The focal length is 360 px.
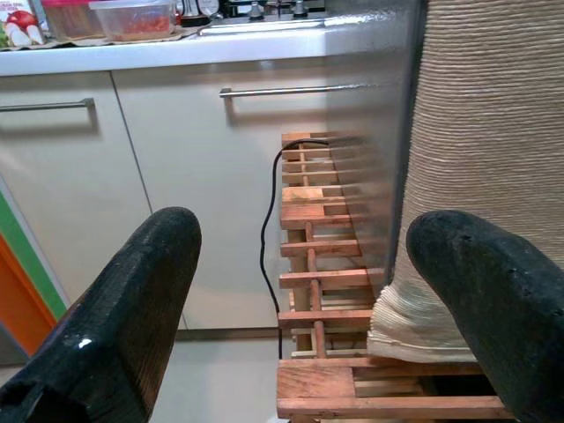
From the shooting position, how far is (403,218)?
20.1 cm

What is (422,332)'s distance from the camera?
228mm

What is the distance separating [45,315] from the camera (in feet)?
2.91

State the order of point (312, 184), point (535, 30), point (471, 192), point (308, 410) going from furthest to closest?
point (312, 184) → point (308, 410) → point (471, 192) → point (535, 30)

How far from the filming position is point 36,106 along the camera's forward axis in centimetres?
63.9

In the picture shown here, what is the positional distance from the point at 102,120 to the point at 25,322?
548 millimetres

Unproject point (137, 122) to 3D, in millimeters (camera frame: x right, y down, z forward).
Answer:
(-263, -154, 656)

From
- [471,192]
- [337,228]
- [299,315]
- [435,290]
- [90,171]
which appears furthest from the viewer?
[90,171]

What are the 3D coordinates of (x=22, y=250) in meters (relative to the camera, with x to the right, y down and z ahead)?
(-0.584, 0.100, 0.805)

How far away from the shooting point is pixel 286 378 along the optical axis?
0.25m

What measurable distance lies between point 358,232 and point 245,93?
36.3 centimetres

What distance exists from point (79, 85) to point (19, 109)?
12.6cm

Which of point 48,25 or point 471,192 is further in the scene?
point 48,25

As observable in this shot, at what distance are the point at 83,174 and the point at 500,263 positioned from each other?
78.6cm

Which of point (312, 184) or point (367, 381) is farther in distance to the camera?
point (312, 184)

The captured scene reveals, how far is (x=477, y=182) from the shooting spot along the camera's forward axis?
171 millimetres

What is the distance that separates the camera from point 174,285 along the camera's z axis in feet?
0.27

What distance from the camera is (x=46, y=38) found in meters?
0.65

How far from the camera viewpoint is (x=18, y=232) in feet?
2.59

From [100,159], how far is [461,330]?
73.8 centimetres

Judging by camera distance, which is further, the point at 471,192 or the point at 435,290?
the point at 471,192

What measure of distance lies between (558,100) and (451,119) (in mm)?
42

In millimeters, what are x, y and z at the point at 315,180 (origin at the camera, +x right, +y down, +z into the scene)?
(51, -38, 519)
